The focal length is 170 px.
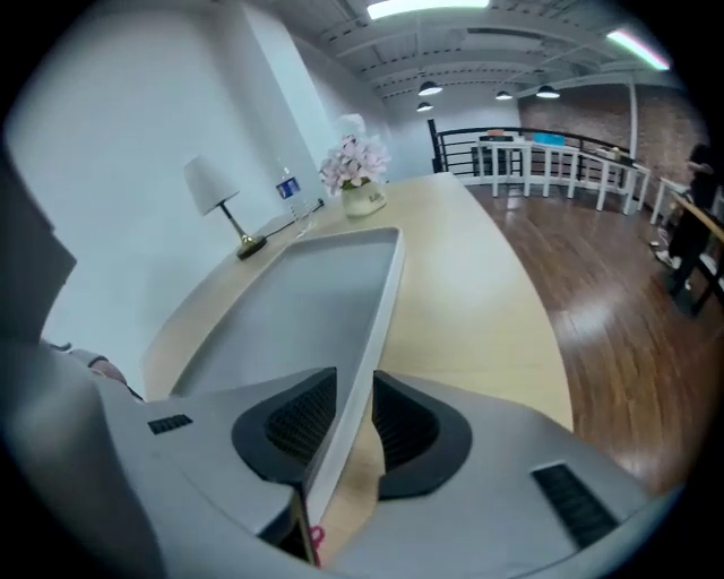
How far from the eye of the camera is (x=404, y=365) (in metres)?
0.140

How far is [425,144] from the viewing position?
3.216 metres

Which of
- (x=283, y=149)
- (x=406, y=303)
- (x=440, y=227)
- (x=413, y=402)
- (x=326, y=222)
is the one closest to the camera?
(x=413, y=402)

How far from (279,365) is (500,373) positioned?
20.5cm

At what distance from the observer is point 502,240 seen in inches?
8.24

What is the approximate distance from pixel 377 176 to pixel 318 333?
1.118ft

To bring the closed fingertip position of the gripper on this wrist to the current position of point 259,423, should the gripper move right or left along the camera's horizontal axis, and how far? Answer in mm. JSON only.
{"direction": "left", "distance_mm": 28}

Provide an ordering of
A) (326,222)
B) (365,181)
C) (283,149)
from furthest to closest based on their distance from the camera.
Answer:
(283,149), (326,222), (365,181)

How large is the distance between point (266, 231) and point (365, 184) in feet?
1.985

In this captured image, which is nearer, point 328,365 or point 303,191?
point 328,365

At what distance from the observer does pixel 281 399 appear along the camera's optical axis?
6.2cm

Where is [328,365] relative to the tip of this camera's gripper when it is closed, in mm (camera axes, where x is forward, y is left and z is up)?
(40, 20, -19)

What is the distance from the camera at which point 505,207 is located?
5.408 feet

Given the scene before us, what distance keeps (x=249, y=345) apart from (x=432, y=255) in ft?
0.939

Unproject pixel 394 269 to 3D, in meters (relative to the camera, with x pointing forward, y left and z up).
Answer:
(0.202, -0.043, 0.021)

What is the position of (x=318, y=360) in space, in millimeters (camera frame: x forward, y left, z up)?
(153, 38, -70)

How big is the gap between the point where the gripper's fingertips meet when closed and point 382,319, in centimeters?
6.6

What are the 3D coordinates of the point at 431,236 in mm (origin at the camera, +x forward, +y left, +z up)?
(273, -125, 86)

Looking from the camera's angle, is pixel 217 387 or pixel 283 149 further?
pixel 283 149

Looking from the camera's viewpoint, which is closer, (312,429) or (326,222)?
(312,429)

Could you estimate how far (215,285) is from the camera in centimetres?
48.3

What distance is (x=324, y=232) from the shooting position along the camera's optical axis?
1.485ft

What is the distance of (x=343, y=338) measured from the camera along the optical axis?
164 millimetres

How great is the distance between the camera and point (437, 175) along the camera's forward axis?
56.9 cm

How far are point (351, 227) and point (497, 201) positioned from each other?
2.561 metres

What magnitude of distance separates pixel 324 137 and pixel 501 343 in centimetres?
155.5

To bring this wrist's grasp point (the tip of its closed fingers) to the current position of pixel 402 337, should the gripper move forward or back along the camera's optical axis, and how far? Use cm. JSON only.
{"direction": "forward", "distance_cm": 5.5}
